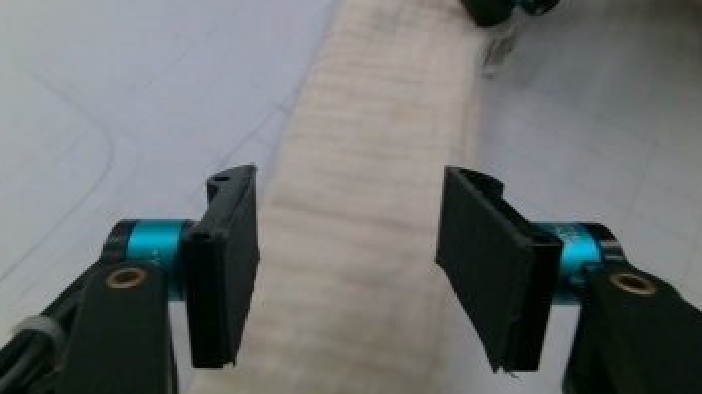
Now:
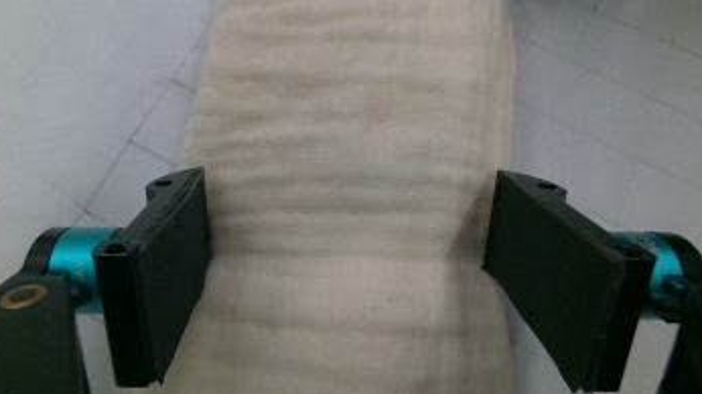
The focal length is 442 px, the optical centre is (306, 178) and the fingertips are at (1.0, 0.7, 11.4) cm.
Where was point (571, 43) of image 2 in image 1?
[530, 112]
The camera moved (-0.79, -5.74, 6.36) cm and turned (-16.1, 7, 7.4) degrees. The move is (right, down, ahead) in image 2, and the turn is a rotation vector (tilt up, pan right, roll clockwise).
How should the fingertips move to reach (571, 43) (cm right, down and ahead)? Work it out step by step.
Same point in image 1: (530, 112)
Lens distortion: small
Corrected for the turn = (530, 112) rotated by (16.1, -7, -7.4) degrees = (464, -44)
Parallax in x = 464 − 571 = -107 px
Pixels from centre = 464 − 306 = 158 px
Depth = (focal length × move right − pixels from centre × move ahead) / parallax = (442 × (-0.79) − 158 × 6.36) / (-107) = (-349.18 − 1004.88) / (-107) = -1354.06 / (-107) = 12.7 cm
Right of the camera = (x − centre x) × depth / focal length = (571 − 306) × 12.7 / 442 = 7.6 cm
Down from the camera = (y − centre y) × depth / focal length = (43 − 178) × 12.7 / 442 = -3.9 cm
Offset = (right, down, depth) − fingertips = (7.6, -3.9, 12.7) − (1.0, 0.7, 11.4) = (6.6, -4.6, 1.3) cm
Would closing now pinch that exact spot? no
